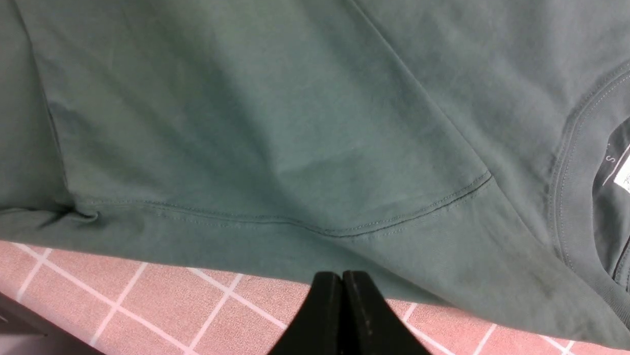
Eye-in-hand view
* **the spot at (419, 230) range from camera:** 10.7 in
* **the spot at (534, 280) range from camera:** 10.8 in
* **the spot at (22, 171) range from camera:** 10.3 in
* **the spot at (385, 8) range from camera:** 10.9 in
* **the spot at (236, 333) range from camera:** 10.7 in
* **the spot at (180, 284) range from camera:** 10.6 in
